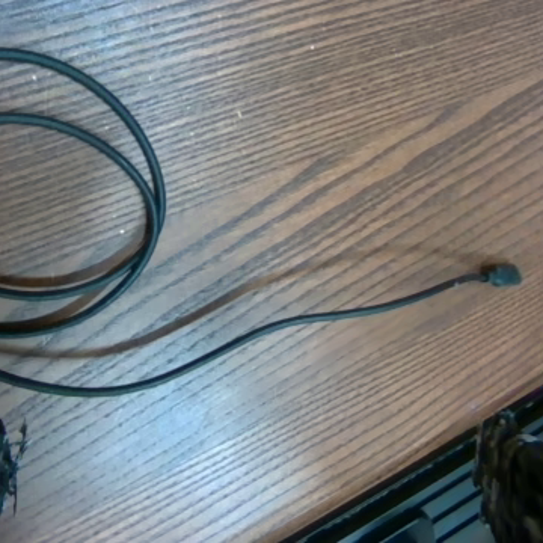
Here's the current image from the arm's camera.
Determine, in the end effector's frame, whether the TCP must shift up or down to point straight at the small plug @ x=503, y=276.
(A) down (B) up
(A) down
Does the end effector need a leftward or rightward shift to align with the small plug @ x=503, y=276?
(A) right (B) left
(A) right
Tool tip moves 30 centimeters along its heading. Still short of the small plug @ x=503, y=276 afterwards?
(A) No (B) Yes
(A) No
